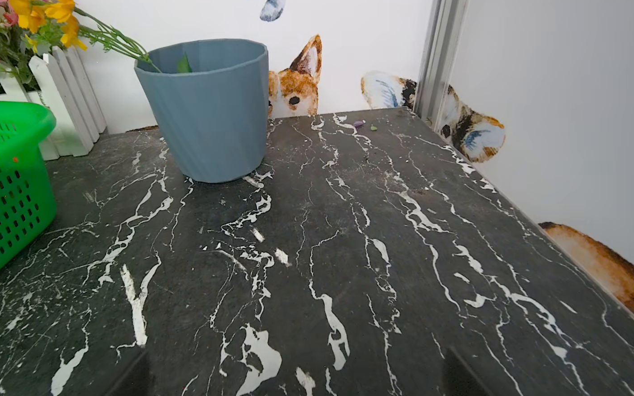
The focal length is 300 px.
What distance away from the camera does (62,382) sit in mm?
181

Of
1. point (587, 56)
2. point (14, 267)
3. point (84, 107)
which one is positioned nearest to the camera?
point (14, 267)

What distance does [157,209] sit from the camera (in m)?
0.307

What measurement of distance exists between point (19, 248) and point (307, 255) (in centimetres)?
25.7

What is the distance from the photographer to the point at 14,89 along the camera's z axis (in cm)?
32.8

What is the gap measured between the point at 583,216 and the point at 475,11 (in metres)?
0.285

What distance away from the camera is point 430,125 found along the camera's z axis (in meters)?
0.529

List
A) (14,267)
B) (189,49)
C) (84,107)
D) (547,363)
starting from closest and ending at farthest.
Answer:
(547,363) < (14,267) < (189,49) < (84,107)

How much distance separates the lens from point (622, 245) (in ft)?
0.926

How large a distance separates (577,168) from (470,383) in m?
0.317

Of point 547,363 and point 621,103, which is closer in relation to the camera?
point 547,363

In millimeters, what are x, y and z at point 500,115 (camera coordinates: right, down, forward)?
(235, -100, 401)

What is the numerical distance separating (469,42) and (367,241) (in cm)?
34.4

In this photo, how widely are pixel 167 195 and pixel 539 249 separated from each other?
363mm

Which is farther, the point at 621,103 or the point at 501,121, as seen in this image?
the point at 501,121

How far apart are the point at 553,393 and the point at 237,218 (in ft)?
0.847

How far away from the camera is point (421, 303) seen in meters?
0.230

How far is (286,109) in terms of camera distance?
0.505 m

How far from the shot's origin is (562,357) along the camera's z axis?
0.668 ft

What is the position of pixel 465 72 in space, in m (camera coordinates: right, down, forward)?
(0.218, -0.173, 0.454)

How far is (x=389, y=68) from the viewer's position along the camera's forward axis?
0.504m

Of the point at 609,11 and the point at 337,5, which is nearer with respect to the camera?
the point at 609,11

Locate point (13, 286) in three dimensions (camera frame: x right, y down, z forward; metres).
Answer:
(-0.251, 0.068, 0.234)
